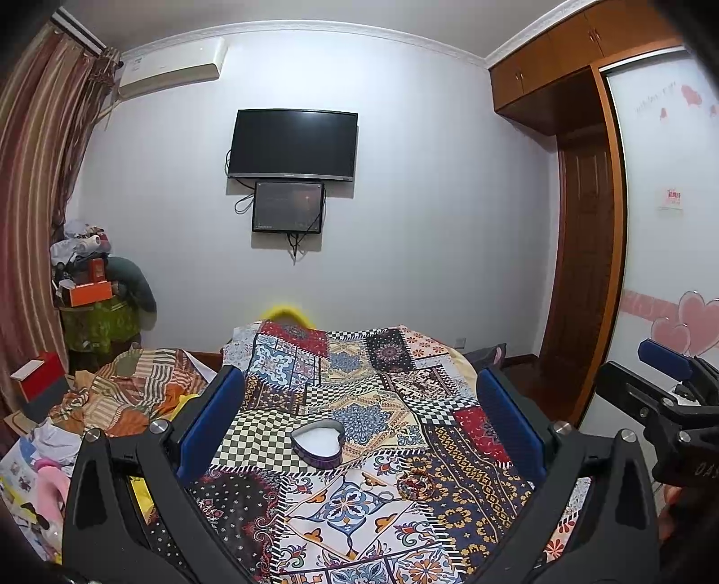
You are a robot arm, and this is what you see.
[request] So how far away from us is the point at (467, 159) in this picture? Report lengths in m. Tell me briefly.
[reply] The camera is 1.66m from the point at (467, 159).
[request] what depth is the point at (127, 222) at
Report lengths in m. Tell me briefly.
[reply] About 1.30m.
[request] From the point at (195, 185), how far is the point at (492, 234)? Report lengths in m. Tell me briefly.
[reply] The distance is about 2.01m.
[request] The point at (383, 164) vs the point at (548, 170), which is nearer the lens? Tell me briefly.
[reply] The point at (383, 164) sits closer.
